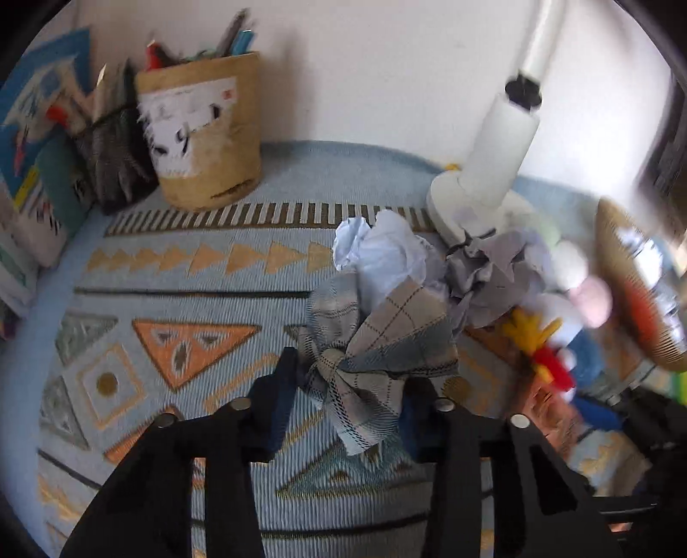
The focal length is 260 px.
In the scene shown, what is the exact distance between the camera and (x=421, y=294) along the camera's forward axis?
0.099m

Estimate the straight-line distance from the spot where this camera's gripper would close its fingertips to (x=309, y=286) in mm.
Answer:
48

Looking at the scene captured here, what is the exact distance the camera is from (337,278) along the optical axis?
0.126m

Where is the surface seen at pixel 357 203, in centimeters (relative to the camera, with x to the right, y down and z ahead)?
(1.4, -6.9, 21.1)

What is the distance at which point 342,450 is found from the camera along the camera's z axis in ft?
0.347

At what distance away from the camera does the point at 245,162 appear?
0.182 m

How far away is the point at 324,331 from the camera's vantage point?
0.392 ft

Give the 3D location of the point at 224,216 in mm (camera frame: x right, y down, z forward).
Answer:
(-90, -55, 187)

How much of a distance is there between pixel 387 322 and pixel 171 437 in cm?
8.9

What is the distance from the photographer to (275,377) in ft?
0.306

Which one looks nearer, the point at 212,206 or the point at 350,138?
the point at 212,206

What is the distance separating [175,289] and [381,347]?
130mm

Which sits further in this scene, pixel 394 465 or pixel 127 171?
pixel 127 171

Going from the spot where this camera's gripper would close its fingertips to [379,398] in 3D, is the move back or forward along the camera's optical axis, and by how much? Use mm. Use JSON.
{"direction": "back", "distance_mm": 37}

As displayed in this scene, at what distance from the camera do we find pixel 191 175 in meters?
0.160

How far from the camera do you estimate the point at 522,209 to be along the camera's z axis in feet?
0.736

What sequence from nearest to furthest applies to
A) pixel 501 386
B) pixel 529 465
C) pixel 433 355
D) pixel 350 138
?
pixel 529 465 < pixel 433 355 < pixel 501 386 < pixel 350 138

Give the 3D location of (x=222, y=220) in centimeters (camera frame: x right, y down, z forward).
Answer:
(-9.1, -5.1, 18.3)

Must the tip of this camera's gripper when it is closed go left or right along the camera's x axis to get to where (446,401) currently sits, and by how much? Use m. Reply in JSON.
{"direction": "right", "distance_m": 0.036}

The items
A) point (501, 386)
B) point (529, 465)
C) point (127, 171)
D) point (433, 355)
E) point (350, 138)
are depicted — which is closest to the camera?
point (529, 465)

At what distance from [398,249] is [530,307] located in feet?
0.295

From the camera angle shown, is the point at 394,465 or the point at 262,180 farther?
the point at 262,180

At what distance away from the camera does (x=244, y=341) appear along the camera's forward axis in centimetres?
13.2

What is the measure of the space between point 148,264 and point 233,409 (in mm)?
142

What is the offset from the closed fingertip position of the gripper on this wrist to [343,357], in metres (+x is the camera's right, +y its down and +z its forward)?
(0.001, -0.005, -0.022)

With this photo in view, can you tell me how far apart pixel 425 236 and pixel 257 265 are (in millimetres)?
126

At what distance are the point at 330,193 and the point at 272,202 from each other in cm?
5.0
